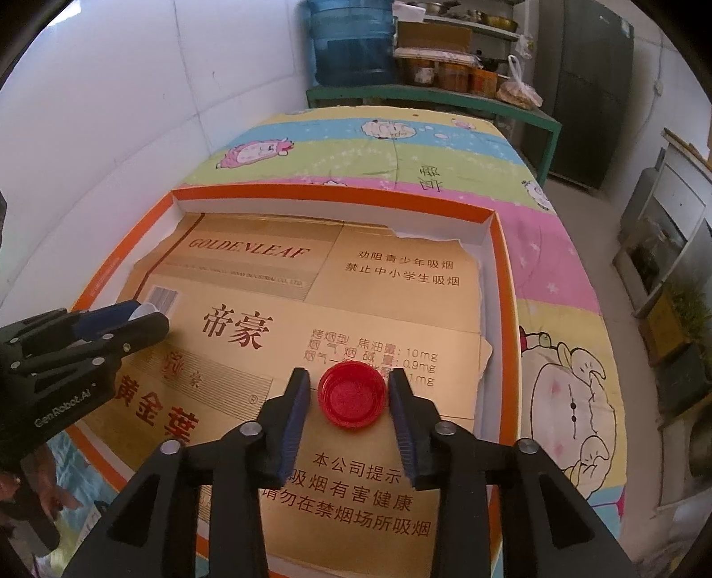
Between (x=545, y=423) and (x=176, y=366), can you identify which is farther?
(x=176, y=366)

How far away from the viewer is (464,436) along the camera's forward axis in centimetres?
6.7

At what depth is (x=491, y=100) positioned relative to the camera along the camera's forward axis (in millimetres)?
633

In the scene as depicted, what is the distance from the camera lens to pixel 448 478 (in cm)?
5.1

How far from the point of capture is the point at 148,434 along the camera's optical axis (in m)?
0.109

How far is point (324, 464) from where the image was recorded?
106mm

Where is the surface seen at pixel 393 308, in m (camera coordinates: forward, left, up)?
(0.157, -0.022, -0.011)

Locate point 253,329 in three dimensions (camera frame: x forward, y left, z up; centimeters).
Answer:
(14.9, 5.8, -2.3)

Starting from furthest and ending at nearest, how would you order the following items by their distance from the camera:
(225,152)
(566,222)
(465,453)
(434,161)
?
(566,222) → (225,152) → (434,161) → (465,453)

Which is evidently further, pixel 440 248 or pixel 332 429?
pixel 440 248

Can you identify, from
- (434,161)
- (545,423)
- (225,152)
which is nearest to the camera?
(545,423)

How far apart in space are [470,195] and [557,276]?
0.387 feet

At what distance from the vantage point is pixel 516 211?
23.4cm

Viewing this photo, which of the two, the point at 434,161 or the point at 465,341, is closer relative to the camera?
the point at 465,341

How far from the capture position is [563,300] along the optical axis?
6.42 inches

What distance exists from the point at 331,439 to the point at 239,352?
0.069 m

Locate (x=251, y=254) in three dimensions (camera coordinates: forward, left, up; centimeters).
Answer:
(19.4, 7.8, 2.7)

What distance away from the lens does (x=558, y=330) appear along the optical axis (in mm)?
148

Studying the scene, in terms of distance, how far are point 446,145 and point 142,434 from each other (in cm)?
45.3

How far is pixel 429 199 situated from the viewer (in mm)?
183

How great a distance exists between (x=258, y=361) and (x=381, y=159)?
0.267 m

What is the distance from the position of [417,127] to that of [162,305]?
1.437ft

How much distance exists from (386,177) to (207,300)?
0.208m
